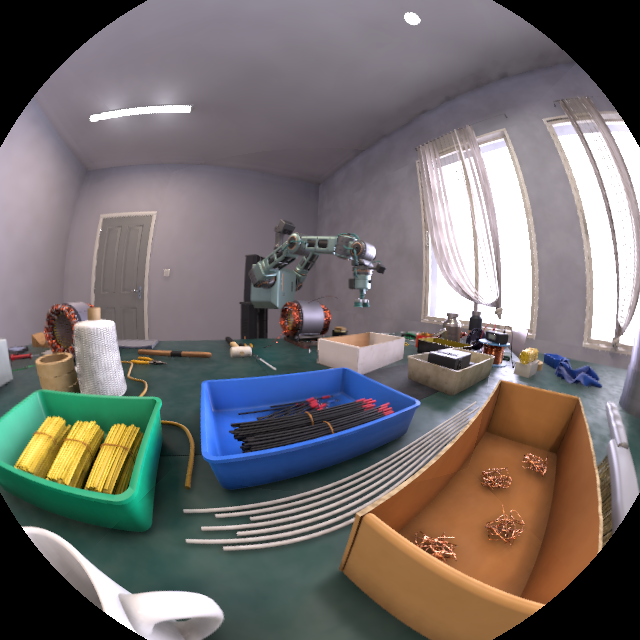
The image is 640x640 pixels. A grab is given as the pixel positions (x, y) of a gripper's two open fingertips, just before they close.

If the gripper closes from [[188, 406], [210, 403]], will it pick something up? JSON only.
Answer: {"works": false, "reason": "off_balance"}

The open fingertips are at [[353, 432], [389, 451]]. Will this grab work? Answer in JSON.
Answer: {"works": true}

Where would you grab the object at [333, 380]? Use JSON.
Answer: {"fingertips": [[197, 442], [226, 437]]}

